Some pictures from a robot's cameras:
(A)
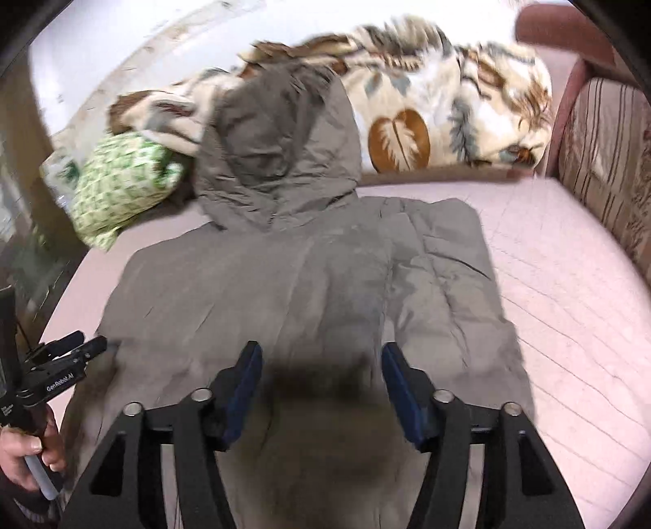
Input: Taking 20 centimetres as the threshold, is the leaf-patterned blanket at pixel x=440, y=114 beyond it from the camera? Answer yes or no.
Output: Yes.
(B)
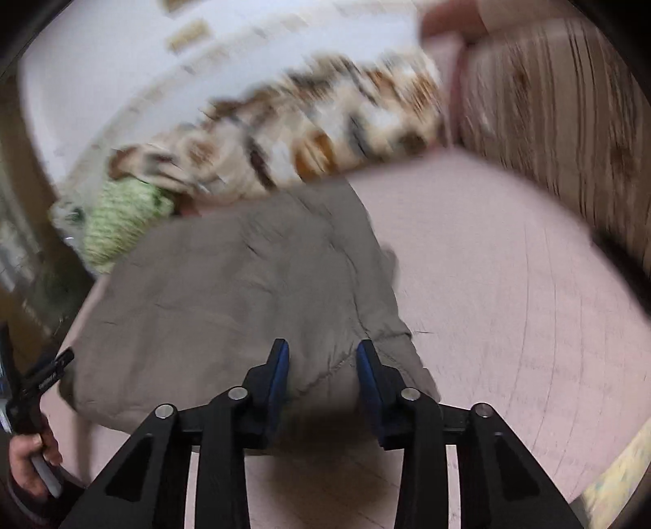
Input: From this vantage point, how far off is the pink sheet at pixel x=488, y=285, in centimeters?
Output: 23.4 centimetres.
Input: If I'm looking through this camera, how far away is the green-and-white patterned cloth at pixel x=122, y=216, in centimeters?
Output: 57.6 centimetres.
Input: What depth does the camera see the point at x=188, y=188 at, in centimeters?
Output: 58.7 centimetres.
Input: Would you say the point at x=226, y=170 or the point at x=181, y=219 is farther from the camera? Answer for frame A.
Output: The point at x=181, y=219.
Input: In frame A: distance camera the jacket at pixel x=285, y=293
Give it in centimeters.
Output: 19.1 centimetres.
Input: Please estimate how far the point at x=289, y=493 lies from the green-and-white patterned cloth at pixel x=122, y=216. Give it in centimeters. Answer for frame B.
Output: 82.1 centimetres.
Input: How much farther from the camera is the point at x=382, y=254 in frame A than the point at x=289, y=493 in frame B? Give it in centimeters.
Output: 9.2 centimetres.
